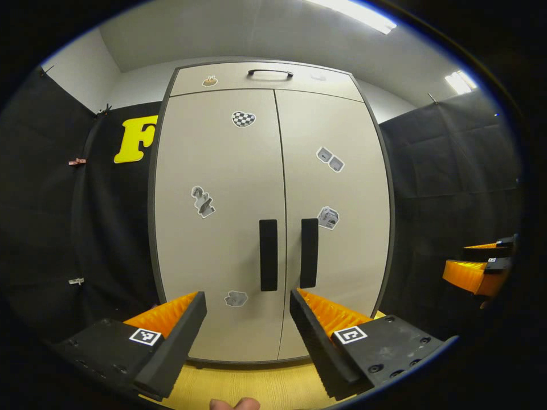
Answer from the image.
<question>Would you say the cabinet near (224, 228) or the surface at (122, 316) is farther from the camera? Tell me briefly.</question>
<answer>Probably the surface at (122, 316).</answer>
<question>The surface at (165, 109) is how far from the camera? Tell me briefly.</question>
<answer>12.2 inches, roughly.</answer>
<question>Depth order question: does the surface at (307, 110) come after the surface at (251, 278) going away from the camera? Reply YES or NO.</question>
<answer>YES</answer>
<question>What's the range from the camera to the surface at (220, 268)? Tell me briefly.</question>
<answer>11.5 inches, roughly.</answer>
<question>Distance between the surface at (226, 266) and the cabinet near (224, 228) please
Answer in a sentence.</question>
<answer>My estimate is 3.1 inches.</answer>
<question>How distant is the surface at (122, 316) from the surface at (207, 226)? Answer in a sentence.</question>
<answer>It's about 39.9 inches.</answer>
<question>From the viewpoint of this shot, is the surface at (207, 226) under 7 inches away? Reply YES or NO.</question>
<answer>NO</answer>
